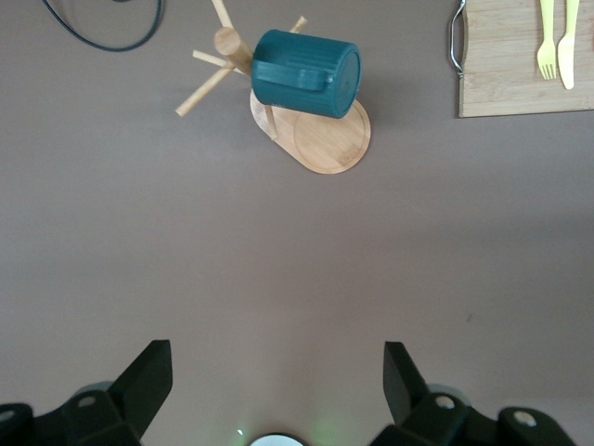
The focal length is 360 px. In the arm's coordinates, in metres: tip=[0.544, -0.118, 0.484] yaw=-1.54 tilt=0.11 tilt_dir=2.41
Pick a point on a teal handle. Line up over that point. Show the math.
Teal handle: at (298, 78)
Going straight down, the gripper lands at: (315, 215)
Offset right in the image ≈ -0.005 m
Offset up in the image ≈ 0.173 m
Image right, in the arm's axes = (cos(yaw), sin(yaw)) = (cos(-1.54), sin(-1.54)) = (0.031, -1.000)
Image up, in the arm's axes = (-sin(yaw), cos(yaw)) = (1.000, 0.031)
Move = offset right × image right + offset up × image up = -0.005 × (0.031, -1.000) + 0.173 × (1.000, 0.031) = (0.173, 0.010) m
Goal = tip + move = (0.544, -0.118) + (0.173, 0.010) = (0.717, -0.108) m
Distance to move = √(0.173² + 0.010²) = 0.173 m
Lined up before the move (within 0.02 m)? 0.173 ≥ 0.02, so no
